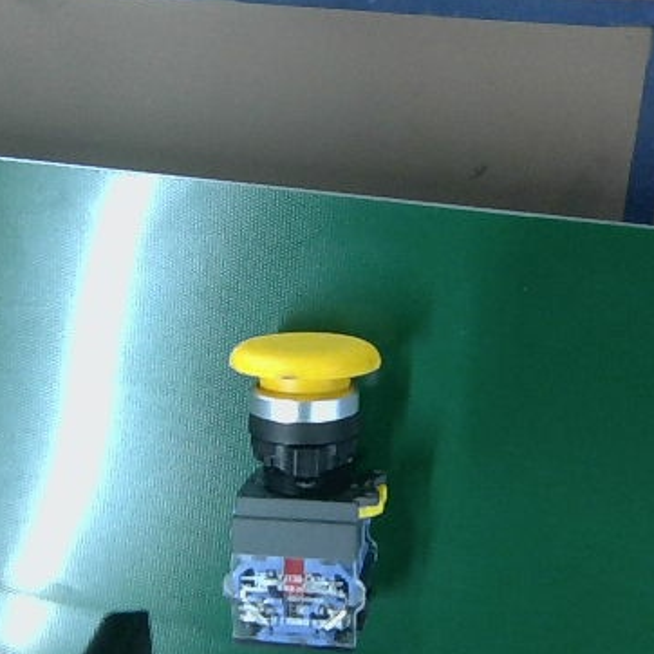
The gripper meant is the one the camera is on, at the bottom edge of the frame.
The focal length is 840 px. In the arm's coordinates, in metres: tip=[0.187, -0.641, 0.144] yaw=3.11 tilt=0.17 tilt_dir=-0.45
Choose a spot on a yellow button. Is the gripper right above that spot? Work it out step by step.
Yellow button: pixel (306, 365)
Where the gripper would land: (426, 526)
Gap right in the picture ≈ -0.028 m
Gap up in the picture ≈ 0.048 m
Picture right, in the arm's axes = (cos(yaw), sin(yaw)) = (cos(3.11), sin(3.11)) = (-1.000, 0.032)
Picture up, in the arm's axes = (-sin(yaw), cos(yaw)) = (-0.032, -1.000)
Move = gap right × picture right + gap up × picture up = -0.028 × (-1.000, 0.032) + 0.048 × (-0.032, -1.000) = (0.026, -0.049) m
Target = tip + move = (0.187, -0.641) + (0.026, -0.049) = (0.213, -0.690) m
Length of the move = √(0.026² + (-0.049)²) = 0.055 m
Lined up (within 0.02 m)? 0.055 ≥ 0.02, so no
